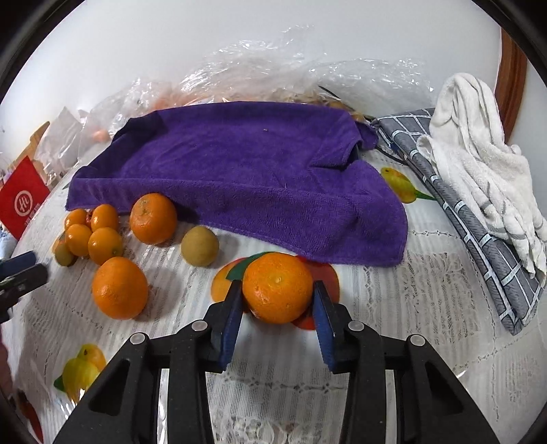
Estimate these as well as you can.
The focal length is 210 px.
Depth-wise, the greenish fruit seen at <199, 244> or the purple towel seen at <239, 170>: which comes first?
The greenish fruit sits closer.
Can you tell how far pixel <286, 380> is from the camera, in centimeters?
Close to 9.5 centimeters.
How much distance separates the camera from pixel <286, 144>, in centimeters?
Approximately 24.0 centimeters.
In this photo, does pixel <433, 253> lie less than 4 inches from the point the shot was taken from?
Nope
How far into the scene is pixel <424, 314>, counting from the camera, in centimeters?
Roughly 11.1 centimeters.
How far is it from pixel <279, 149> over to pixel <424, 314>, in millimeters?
roughly 217 millimeters
